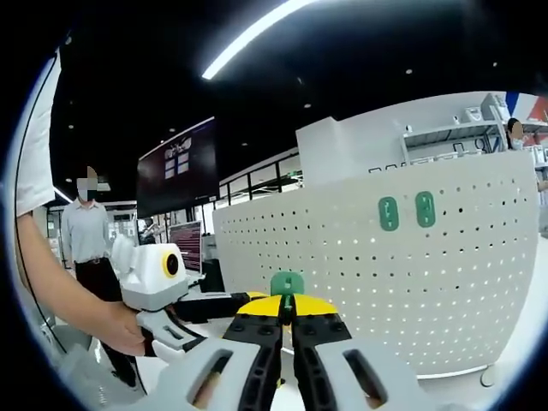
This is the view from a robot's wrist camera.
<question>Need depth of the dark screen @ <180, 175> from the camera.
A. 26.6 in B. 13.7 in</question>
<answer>A.</answer>
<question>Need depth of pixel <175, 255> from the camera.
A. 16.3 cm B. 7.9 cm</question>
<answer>A.</answer>
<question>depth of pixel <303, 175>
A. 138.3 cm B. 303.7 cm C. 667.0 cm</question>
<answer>B.</answer>
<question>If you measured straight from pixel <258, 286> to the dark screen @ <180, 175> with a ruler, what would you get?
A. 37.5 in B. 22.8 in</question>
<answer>B.</answer>
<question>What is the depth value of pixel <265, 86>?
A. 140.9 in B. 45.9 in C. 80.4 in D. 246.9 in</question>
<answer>C.</answer>
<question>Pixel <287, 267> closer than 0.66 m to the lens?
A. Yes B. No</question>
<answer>A.</answer>
